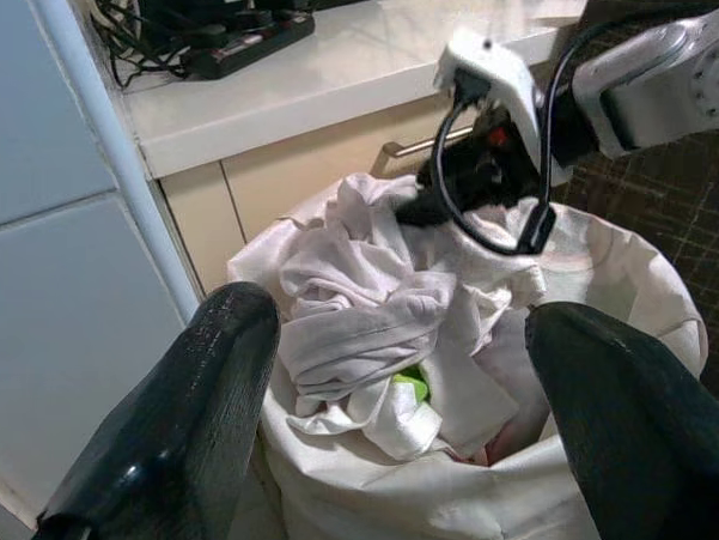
Can the camera see the clothes right now? Answer: yes
Figure out whether the spot at pixel (550, 43) or the spot at pixel (615, 381) is nearer the camera. Answer: the spot at pixel (615, 381)
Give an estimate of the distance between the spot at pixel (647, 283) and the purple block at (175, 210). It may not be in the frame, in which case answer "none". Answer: none
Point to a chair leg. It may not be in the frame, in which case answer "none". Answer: none
